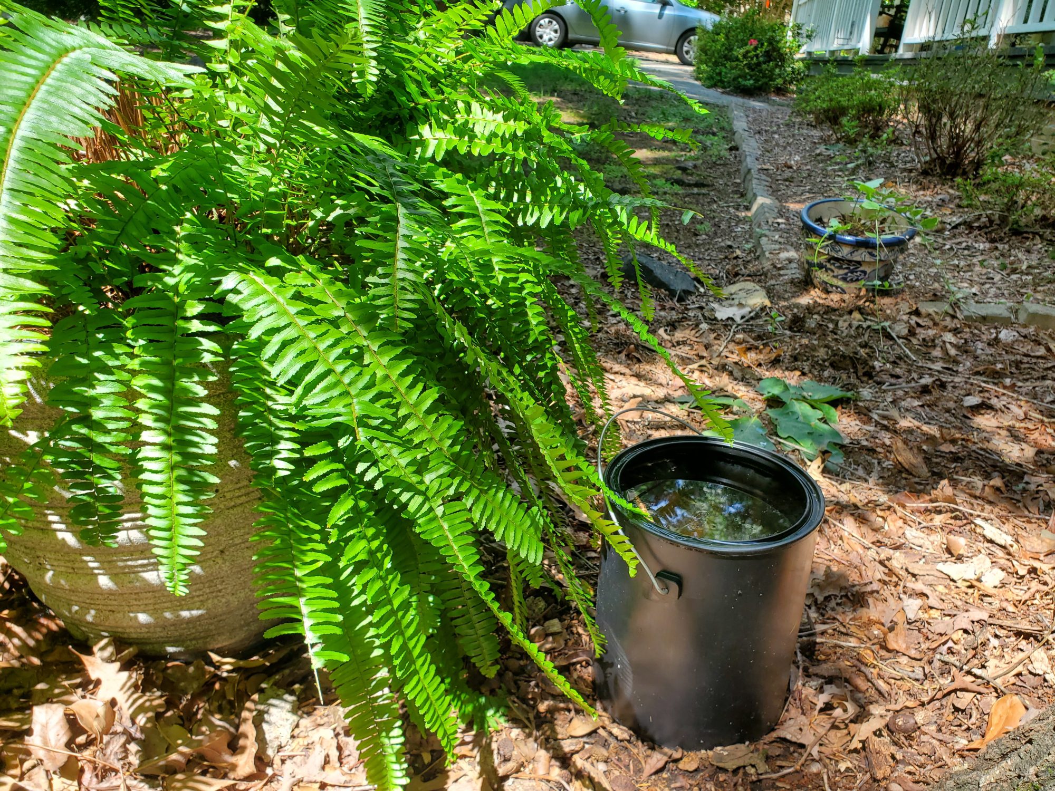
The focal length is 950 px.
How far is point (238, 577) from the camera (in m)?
0.720
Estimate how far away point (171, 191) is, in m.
0.536
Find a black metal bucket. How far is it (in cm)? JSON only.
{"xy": [705, 600], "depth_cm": 66.7}
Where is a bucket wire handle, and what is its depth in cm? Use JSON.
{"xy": [601, 473], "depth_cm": 71.3}
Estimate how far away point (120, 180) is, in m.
0.549
